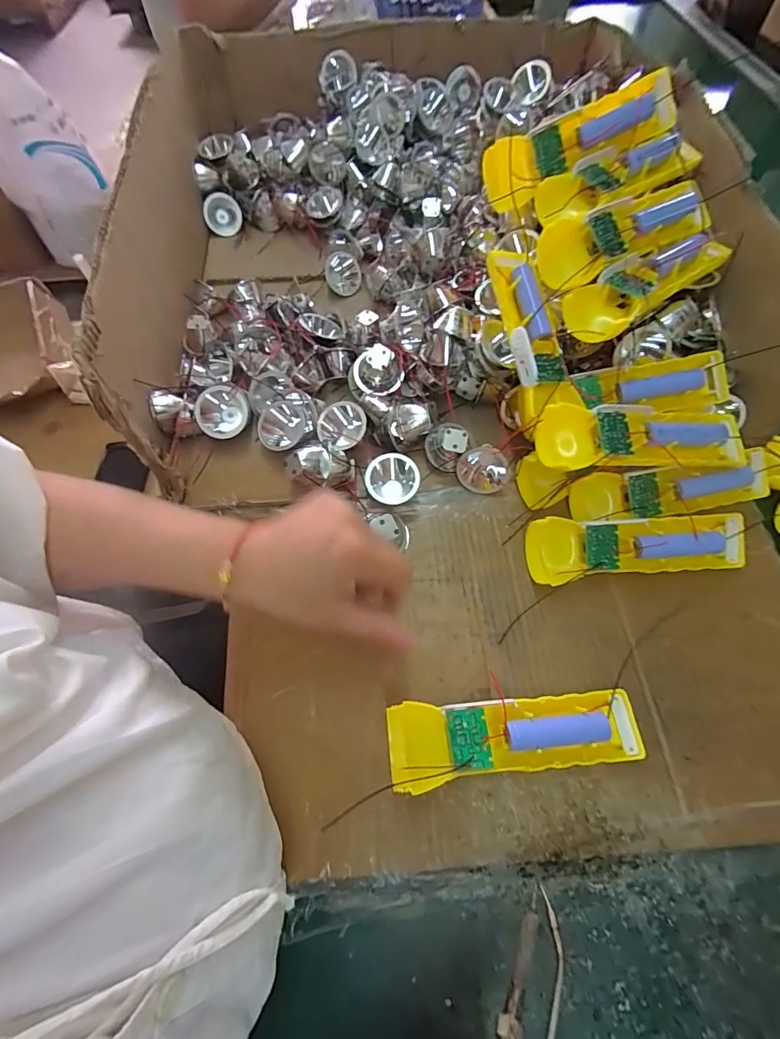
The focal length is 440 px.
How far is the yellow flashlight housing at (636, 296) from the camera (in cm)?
35.5
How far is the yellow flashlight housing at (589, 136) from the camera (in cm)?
37.0
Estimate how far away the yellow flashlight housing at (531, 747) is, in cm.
28.8
